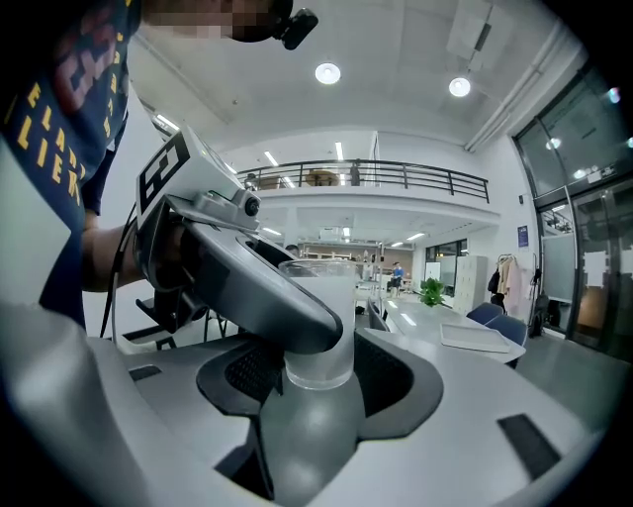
Input: For the log: distance between the surface at column 248, row 161 and the surface at column 332, row 149 (centimetres)?
Output: 395 centimeters
Input: Work out how far the surface at column 369, row 166 is from the camera's viewpoint. I need it in centimetres.
Output: 338 centimeters
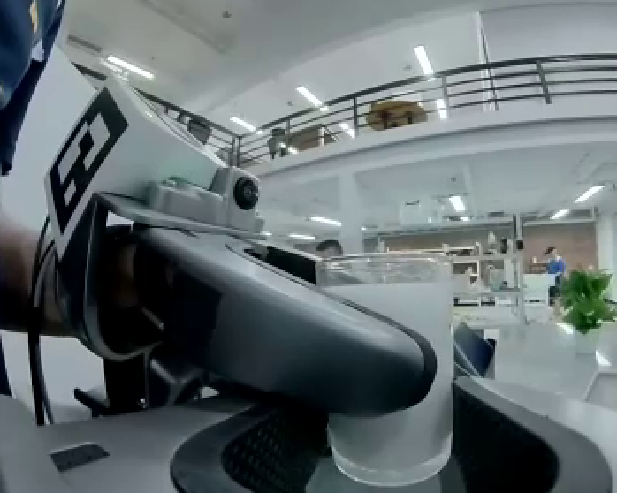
Input: For the log: distance between the surface at column 419, row 11 and the surface at column 488, row 94 (centimetres)?
Output: 180 centimeters
Input: Work out how far the surface at column 462, row 158 is from the camera's viewpoint. I need it in centimetres.
Output: 269 centimeters
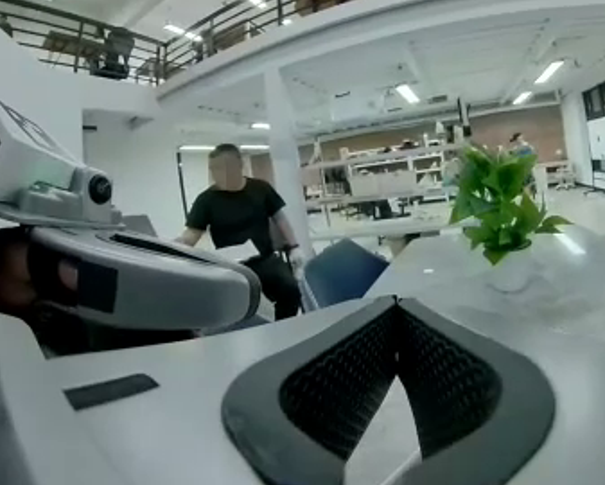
Input: For the log: distance between the surface at column 313, row 54 and the surface at column 359, row 45 (centimetres)?
Output: 54 centimeters
Input: Work out how far the surface at column 313, row 54 is from the camera's viewpoint. I need it in centimetres.
Output: 251 centimeters
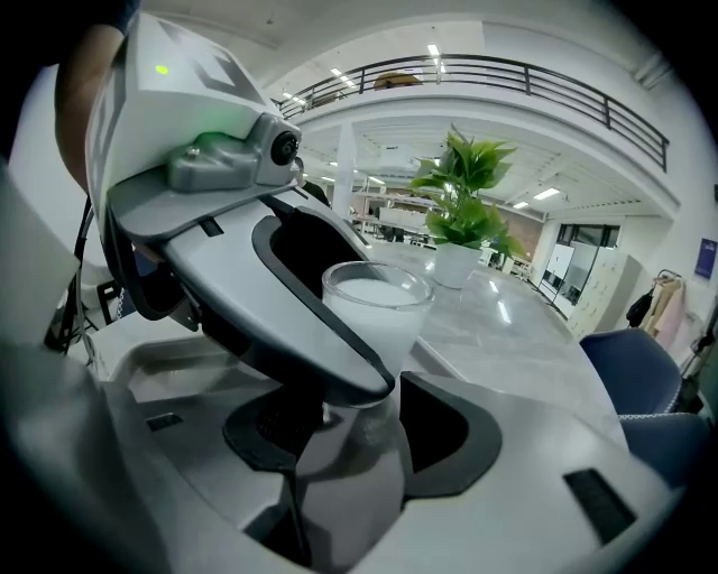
Input: For the log: distance between the surface at column 473, row 222 and the surface at column 488, row 280 (centimetres)?
Output: 27 centimeters
Input: Work out how far the surface at column 408, row 249 is from the camera's viewpoint. I need it in centimetres.
Output: 73 centimeters
